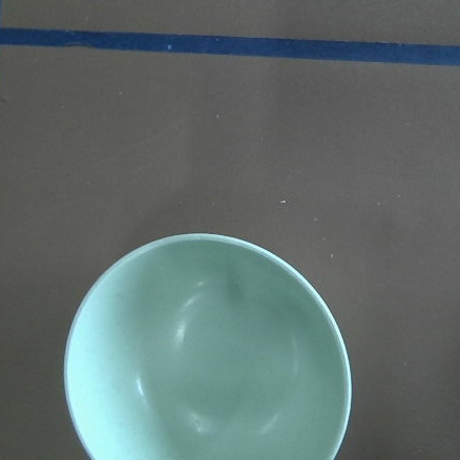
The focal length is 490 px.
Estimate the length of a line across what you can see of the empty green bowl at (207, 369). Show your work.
Real span ≈ 13.4 cm
Edge pixels: (64, 369), (349, 369)
Apparent span = 349 − 64 = 285 px
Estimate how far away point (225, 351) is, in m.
0.268
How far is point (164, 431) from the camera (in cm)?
25.7
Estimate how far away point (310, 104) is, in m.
0.261
